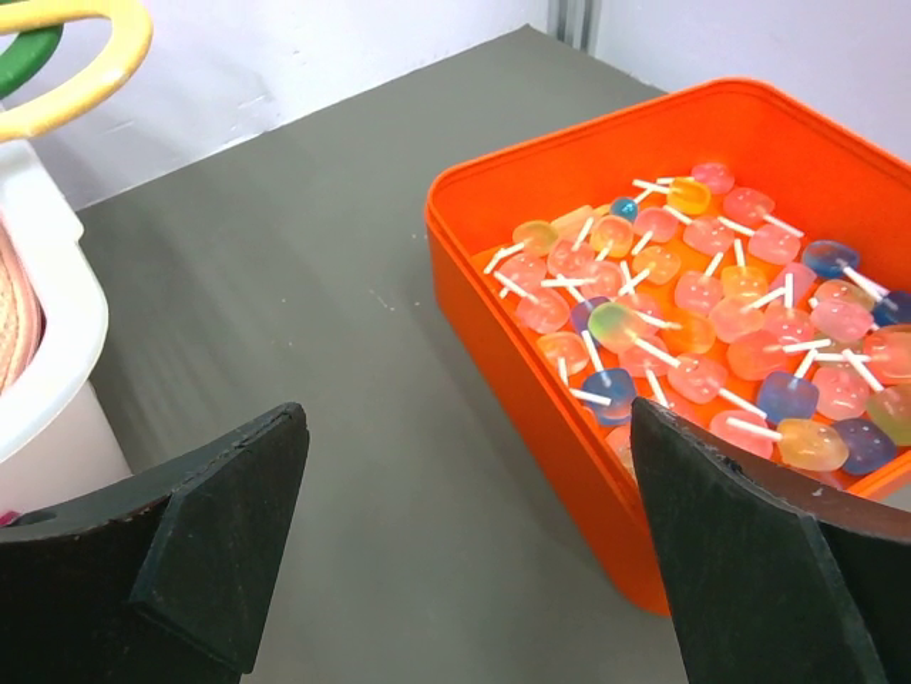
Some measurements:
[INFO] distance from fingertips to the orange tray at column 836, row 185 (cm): 22.3
